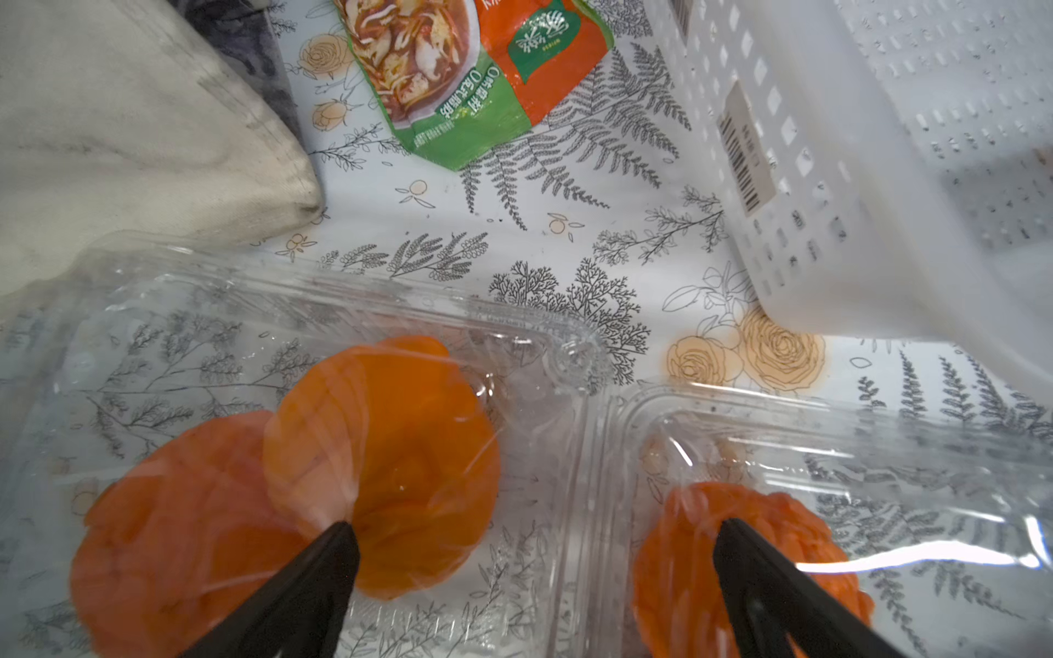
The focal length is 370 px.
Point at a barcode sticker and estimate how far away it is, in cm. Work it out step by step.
Pixel: (747, 158)
Opposite edges: (727, 97), (762, 205)
Span in pixels = sqrt((762 - 727)**2 + (205 - 97)**2) = 114 px
Actual span ~ 4.0 cm
Depth = focal length * actual span / span in pixels = 370 * 4.0 / 114 = 13.0 cm
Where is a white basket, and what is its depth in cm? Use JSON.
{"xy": [897, 240], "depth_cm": 7.0}
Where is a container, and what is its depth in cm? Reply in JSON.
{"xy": [930, 499], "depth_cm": 15.4}
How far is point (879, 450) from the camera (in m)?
0.159
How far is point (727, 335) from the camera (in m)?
0.170
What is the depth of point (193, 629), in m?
0.106
